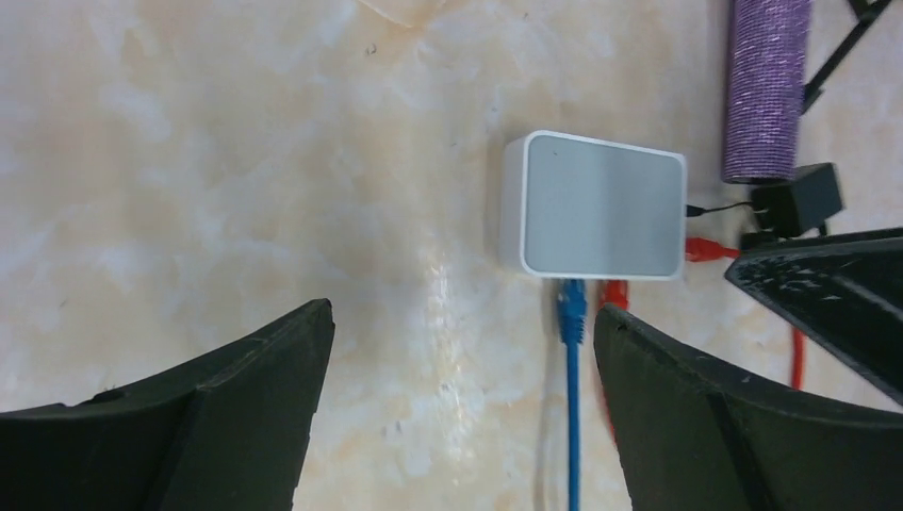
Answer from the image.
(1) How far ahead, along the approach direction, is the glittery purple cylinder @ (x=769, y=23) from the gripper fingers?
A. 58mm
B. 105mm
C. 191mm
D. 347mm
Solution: C
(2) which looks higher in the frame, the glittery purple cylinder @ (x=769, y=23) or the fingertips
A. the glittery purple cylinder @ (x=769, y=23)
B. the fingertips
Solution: A
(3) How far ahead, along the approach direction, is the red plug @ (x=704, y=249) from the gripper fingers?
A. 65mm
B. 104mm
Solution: B
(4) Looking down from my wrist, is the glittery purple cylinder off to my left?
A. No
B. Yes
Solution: A
